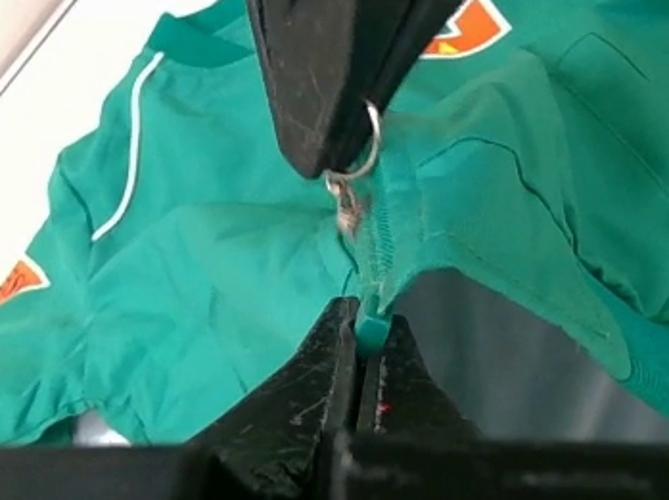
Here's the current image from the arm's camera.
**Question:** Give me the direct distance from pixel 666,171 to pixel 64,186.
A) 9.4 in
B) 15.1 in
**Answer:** B)

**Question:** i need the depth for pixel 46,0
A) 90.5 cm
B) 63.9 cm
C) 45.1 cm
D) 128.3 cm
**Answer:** B)

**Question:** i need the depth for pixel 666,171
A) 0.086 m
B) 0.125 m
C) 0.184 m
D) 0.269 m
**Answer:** D)

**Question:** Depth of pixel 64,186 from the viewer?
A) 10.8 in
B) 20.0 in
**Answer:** B)

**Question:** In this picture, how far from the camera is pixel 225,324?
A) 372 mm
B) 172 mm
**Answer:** A)

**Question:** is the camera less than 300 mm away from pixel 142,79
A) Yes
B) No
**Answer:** B)

